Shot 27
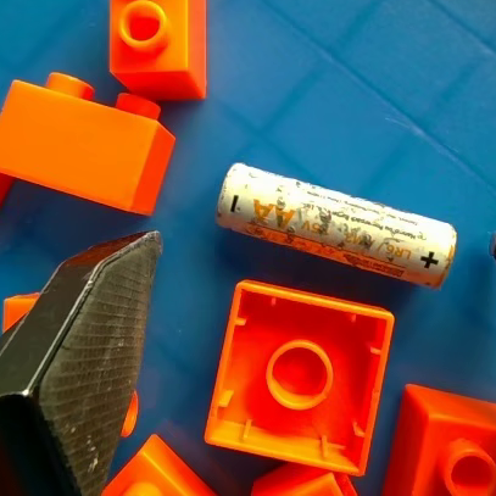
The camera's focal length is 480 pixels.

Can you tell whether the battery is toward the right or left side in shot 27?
Right.
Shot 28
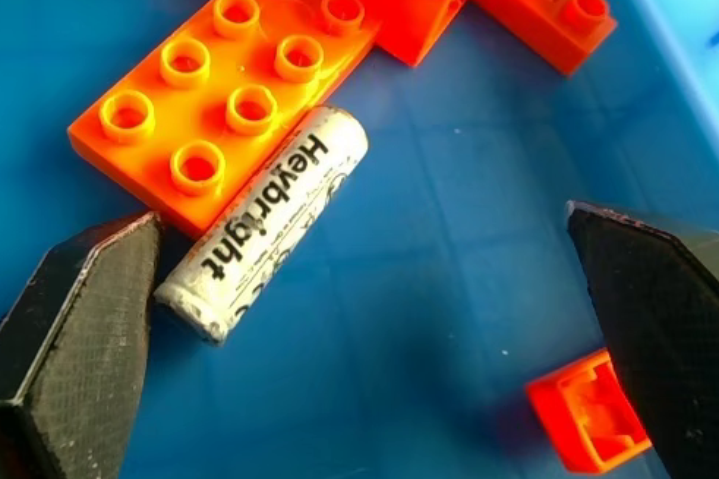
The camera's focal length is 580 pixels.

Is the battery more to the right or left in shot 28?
Left.
